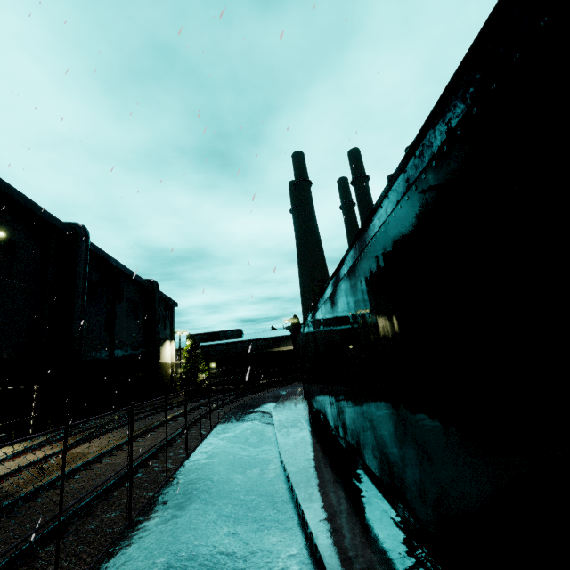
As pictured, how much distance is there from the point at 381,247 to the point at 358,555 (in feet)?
13.0

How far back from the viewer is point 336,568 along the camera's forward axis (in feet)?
11.4

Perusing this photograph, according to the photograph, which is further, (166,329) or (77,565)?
(166,329)

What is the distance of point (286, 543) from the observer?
485cm

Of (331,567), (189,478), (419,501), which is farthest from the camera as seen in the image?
(189,478)

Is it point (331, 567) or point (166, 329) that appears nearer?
point (331, 567)

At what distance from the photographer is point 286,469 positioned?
7000 mm

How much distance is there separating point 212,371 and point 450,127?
55.3 m

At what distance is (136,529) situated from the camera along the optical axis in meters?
5.31

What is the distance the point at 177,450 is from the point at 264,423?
5.05 m

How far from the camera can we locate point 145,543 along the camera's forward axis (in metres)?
4.80

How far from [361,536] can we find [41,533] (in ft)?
17.3

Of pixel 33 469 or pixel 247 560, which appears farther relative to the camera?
pixel 33 469

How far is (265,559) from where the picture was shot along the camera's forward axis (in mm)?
4520

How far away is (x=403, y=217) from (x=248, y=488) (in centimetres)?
790

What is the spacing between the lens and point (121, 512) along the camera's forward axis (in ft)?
19.2

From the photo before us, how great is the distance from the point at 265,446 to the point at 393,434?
31.1 feet

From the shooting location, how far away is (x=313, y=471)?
21.6ft

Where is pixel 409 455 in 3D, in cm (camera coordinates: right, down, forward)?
(108, 148, 247)

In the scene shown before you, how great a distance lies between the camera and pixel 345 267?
377 centimetres

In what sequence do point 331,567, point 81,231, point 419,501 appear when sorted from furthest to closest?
point 81,231 > point 331,567 > point 419,501

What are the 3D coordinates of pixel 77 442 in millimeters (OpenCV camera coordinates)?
(-9315, 7041, 12766)

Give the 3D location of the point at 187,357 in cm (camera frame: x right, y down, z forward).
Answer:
(-1651, 1229, 4825)
